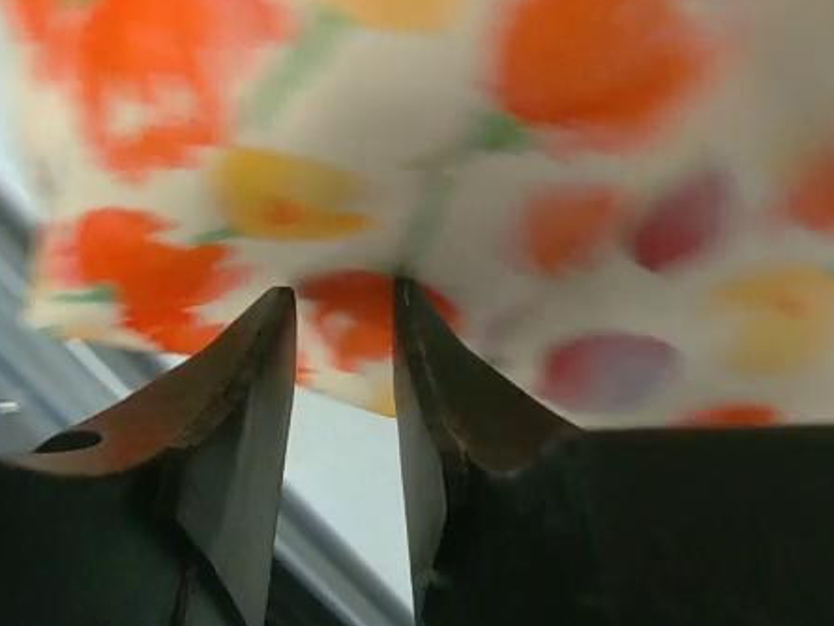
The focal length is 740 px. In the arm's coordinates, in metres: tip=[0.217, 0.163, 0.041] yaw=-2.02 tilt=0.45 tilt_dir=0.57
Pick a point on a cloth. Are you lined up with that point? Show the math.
Cloth: at (576, 40)
Going straight down, the gripper lands at: (368, 261)
Error right in the image ≈ 0.035 m
Error up in the image ≈ 0.052 m
Image right, in the arm's axes = (cos(yaw), sin(yaw)) = (cos(-2.02), sin(-2.02)) = (-0.434, -0.901)
Image up, in the arm's axes = (-sin(yaw), cos(yaw)) = (0.901, -0.434)
Move = error right × image right + error up × image up = 0.035 × (-0.434, -0.901) + 0.052 × (0.901, -0.434) = (0.032, -0.054) m
Goal = tip + move = (0.217, 0.163) + (0.032, -0.054) = (0.249, 0.109) m
Distance to move = √(0.032² + (-0.054)²) = 0.063 m
Lined up (within 0.02 m)? 0.063 ≥ 0.02, so no
